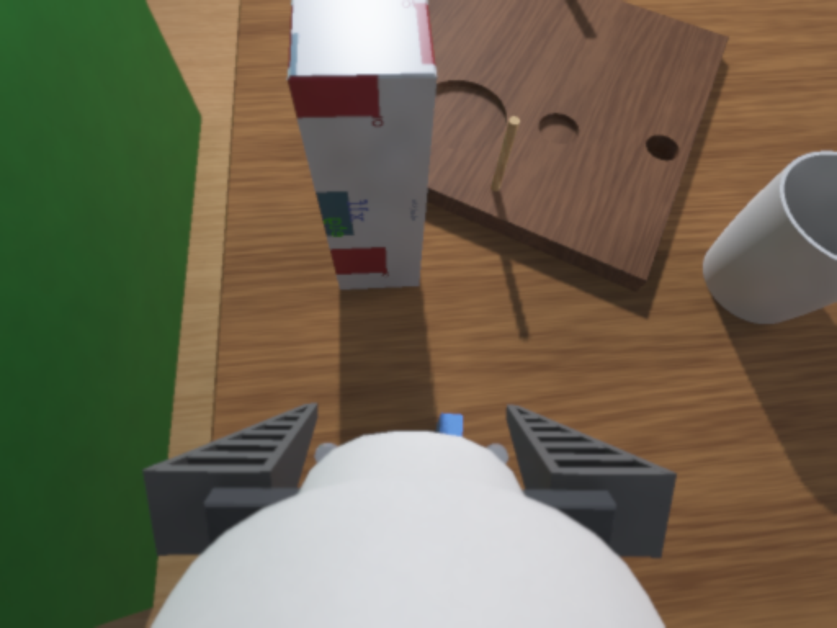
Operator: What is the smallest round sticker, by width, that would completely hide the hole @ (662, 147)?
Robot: ~18 mm
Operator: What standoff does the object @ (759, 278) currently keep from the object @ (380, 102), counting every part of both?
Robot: ~139 mm
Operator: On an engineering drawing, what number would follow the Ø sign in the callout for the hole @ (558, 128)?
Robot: ~22 mm
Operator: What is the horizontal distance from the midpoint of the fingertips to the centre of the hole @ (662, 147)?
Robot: ~204 mm
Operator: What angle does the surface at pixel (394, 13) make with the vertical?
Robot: ~90°
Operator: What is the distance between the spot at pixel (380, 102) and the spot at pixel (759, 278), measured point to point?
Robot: ~178 mm
